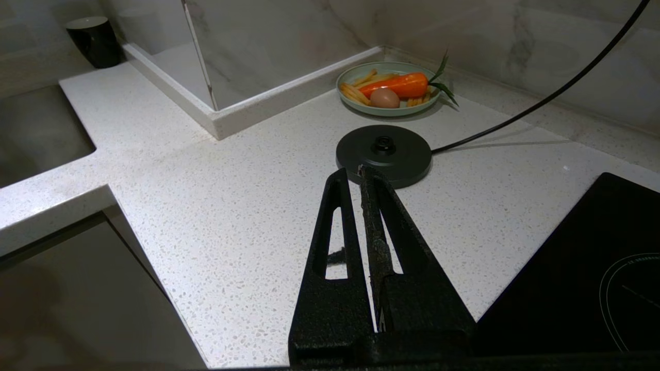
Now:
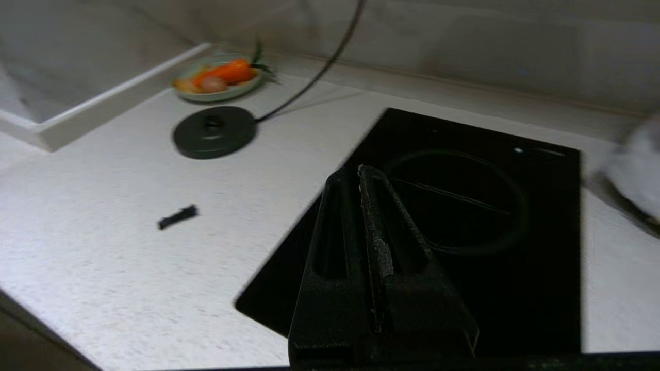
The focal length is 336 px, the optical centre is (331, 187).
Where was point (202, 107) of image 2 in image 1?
[367, 121]
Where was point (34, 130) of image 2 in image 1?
[211, 117]
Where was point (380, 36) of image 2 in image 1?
[619, 76]
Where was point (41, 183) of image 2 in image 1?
[207, 173]
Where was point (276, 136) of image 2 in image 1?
[453, 178]
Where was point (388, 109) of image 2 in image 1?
[604, 174]
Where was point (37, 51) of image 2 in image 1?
[233, 41]
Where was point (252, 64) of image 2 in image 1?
[431, 81]
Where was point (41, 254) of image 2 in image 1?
[199, 258]
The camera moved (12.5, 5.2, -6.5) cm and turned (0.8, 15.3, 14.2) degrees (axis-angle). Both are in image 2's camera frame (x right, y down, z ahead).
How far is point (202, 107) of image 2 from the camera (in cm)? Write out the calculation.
In image 1: (367, 121)
Lens distortion: small
Without the rotation = (367, 121) rotated by (-0.8, -15.3, -14.2) degrees = (261, 129)
Disparity in x = 261 - 202 = 59 px
Pixels from centre = 261 - 331 = -70 px
Depth = (focal length * move right - pixels from centre * move ahead) / disparity = (336 * 12.5 - (-70) * (-6.5)) / 59 = (4200 - 455) / 59 = 3745 / 59 = 63.5 cm
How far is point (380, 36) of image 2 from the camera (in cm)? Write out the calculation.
In image 1: (619, 76)
Lens distortion: small
Without the rotation = (619, 76) rotated by (-0.8, -15.3, -14.2) degrees = (462, 51)
Disparity in x = 462 - 380 = 82 px
Pixels from centre = 462 - 331 = 131 px
Depth = (focal length * move right - pixels from centre * move ahead) / disparity = (336 * 12.5 - 131 * (-6.5)) / 82 = (4200 - (-851.5)) / 82 = 5051.5 / 82 = 61.6 cm
